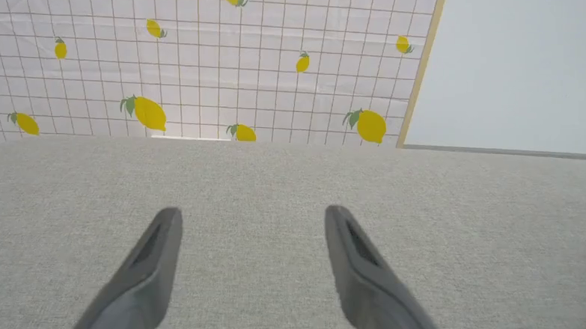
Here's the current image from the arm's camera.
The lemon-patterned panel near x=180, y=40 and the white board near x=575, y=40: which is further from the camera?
white board
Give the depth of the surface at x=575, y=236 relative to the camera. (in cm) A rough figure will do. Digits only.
34
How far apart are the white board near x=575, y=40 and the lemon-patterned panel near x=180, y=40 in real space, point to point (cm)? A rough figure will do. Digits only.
106
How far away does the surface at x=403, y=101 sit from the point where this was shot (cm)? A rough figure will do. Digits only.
98
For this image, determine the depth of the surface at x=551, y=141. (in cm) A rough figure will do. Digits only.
125
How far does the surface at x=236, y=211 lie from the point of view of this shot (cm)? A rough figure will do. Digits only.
31
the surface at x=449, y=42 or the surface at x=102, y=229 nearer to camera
surface at x=102, y=229
